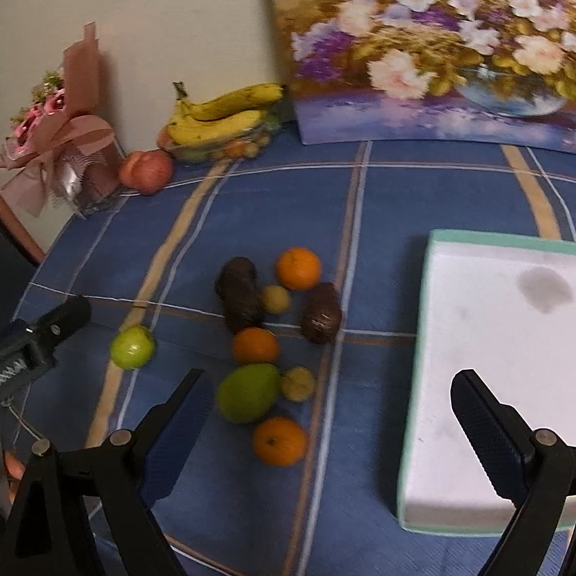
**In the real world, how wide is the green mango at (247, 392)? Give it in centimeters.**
Roughly 3.9 centimeters.

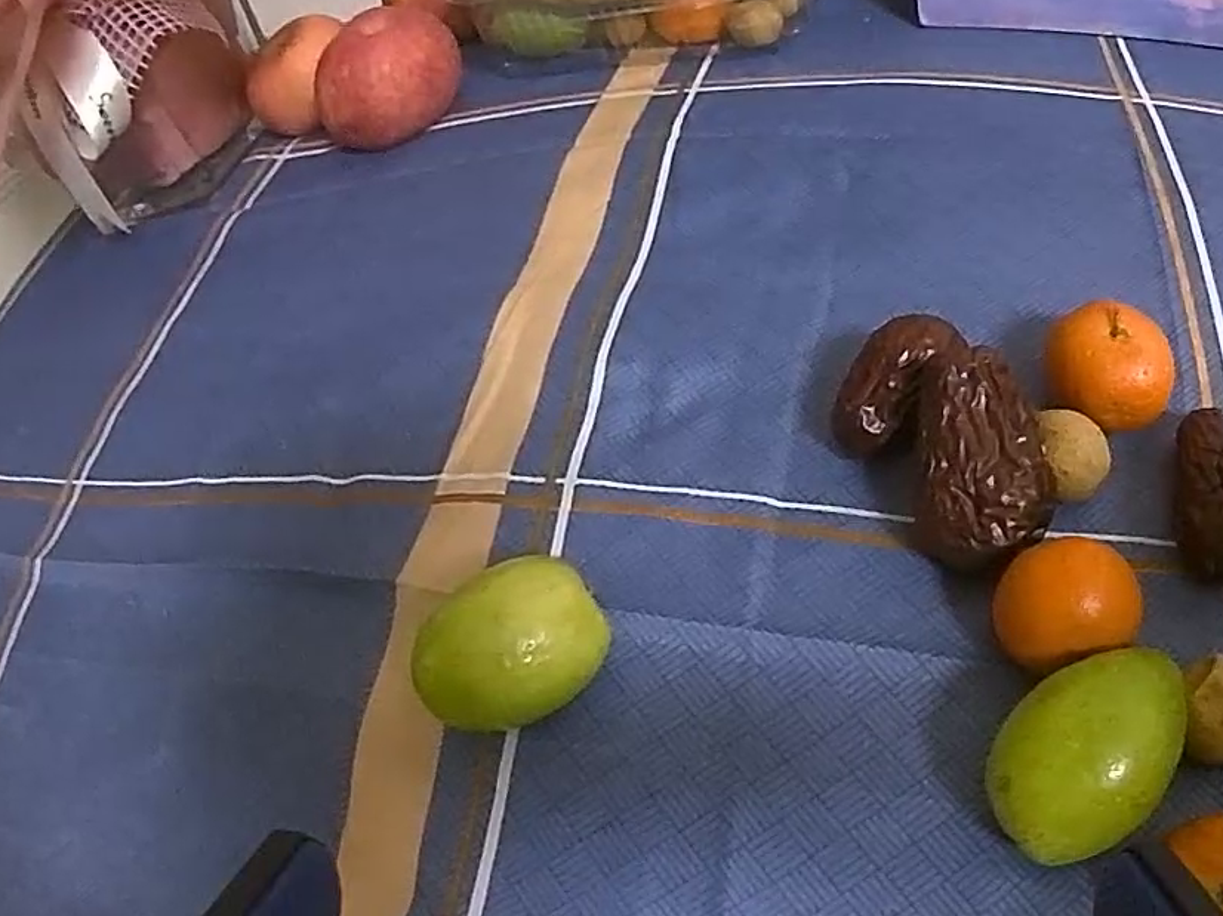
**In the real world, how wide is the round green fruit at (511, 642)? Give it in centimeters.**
Roughly 5.0 centimeters.

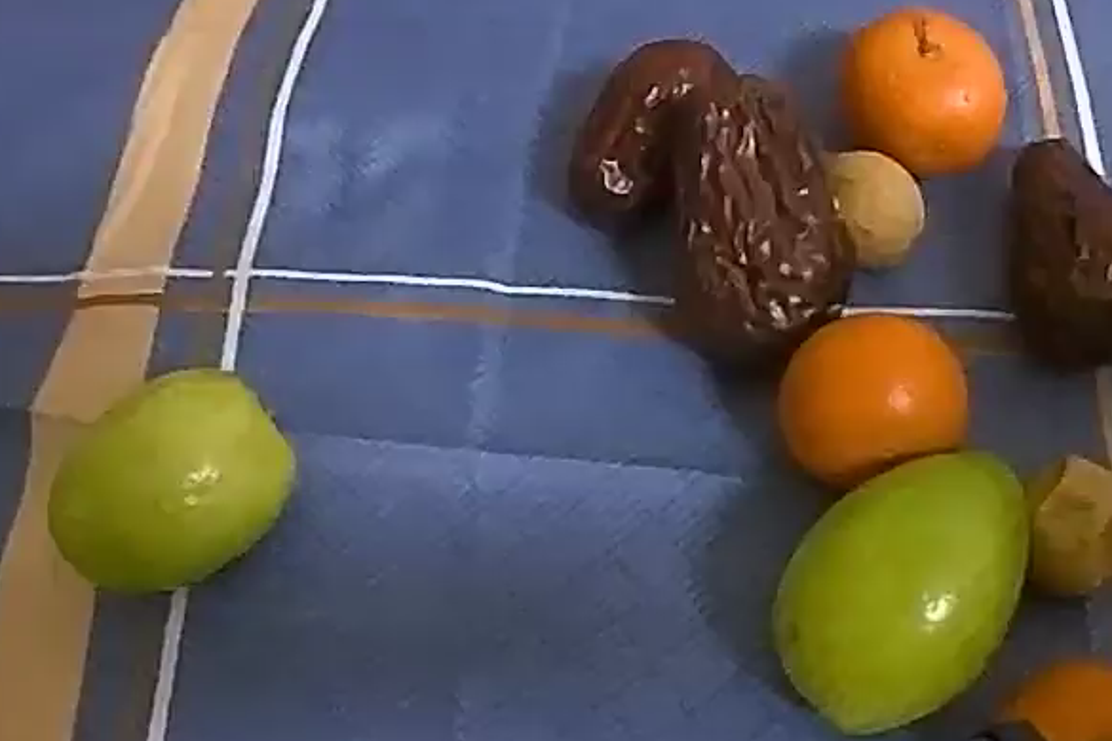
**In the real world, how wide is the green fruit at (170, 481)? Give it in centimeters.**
Roughly 5.0 centimeters.

